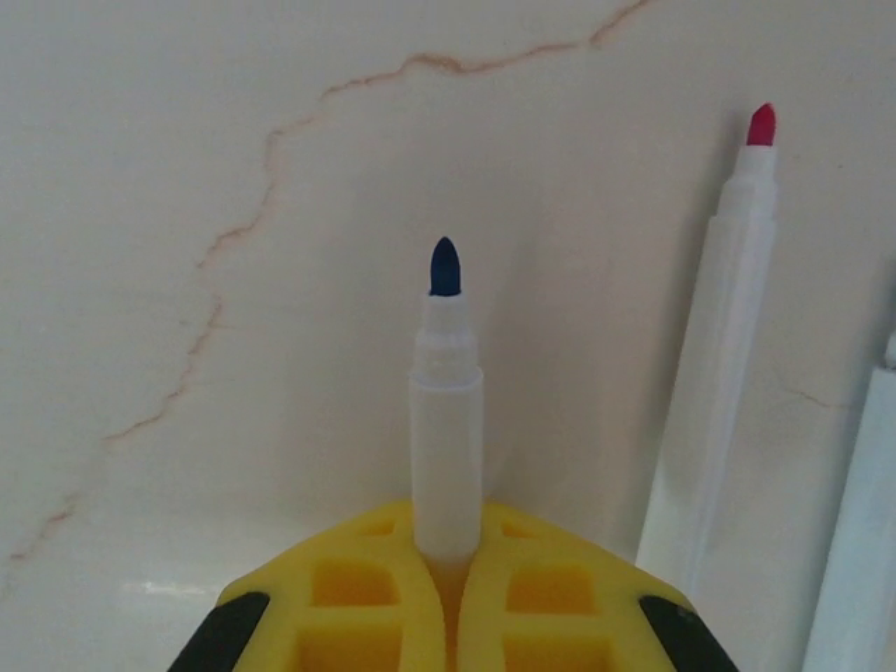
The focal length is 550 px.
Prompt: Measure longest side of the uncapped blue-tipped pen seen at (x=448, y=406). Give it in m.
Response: 0.045

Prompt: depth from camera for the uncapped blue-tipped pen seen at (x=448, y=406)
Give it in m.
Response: 0.069

